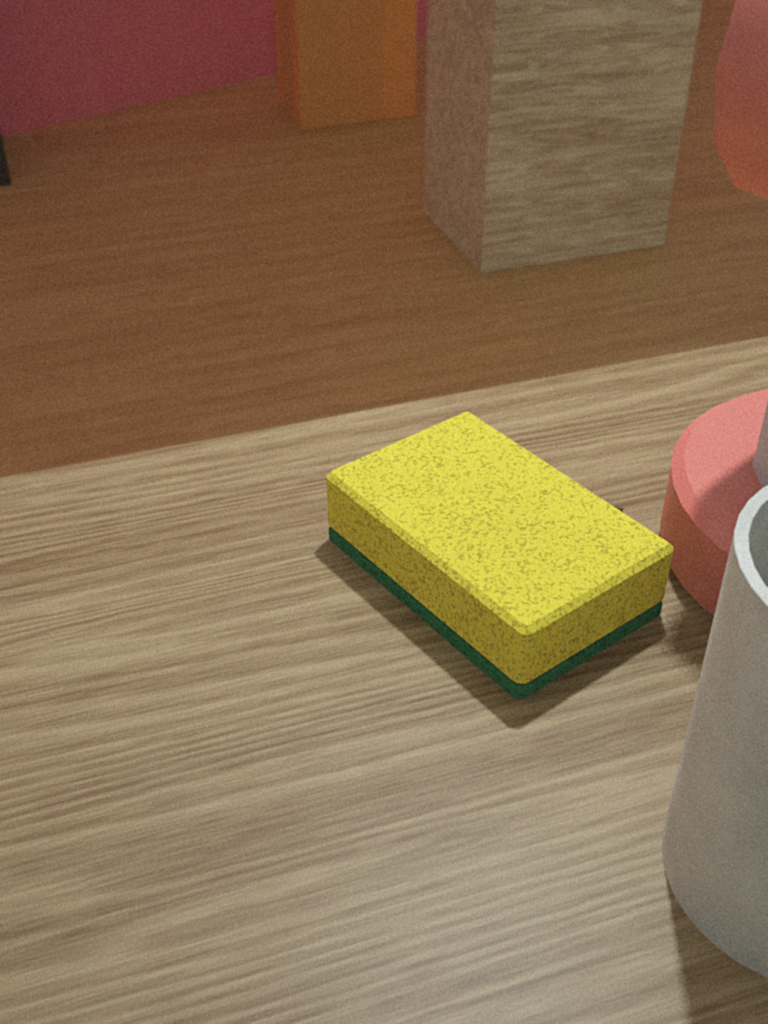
camera-to-sponge seen at x=497, y=550 distance	369 mm
camera-to-spot at pixel x=629, y=558 distance	366 mm
depth to the spot at pixel x=752, y=459	402 mm
depth to the spot at pixel x=274, y=741	346 mm
estimated depth of the spot at pixel x=759, y=364	522 mm
the spot at pixel x=756, y=818 camera distance	261 mm
depth at the spot at pixel x=32, y=931	296 mm
